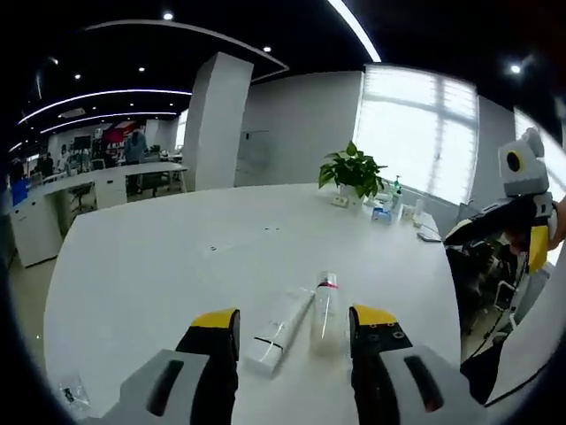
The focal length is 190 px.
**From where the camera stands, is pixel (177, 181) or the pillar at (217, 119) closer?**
the pillar at (217, 119)

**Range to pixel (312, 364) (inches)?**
7.7 in

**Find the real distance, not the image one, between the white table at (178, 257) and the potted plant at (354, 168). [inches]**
35.1 in

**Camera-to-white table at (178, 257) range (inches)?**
14.4 in

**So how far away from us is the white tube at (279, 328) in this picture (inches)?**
9.1 in

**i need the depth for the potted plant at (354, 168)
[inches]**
36.3 in

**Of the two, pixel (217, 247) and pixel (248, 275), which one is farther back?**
pixel (217, 247)

